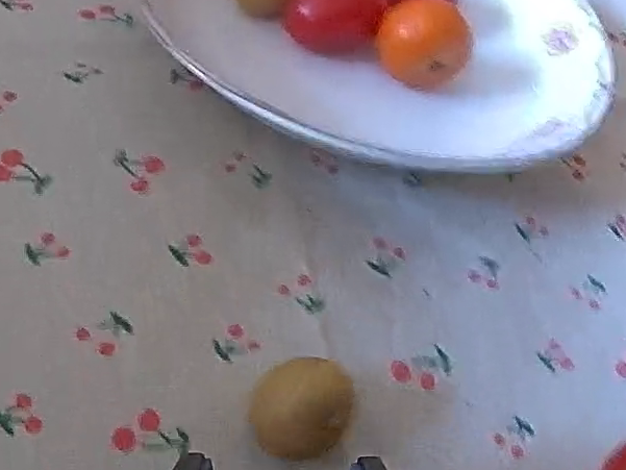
Starting from the centre of the picture, which direction leads away from the white flowered plate at (534, 91), left or right? Return JSON.
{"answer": "left"}
For the shortest reach from an image edge to the white flowered plate at (534, 91), should the arm enter from the left or right edge? Return JSON.
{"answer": "right"}
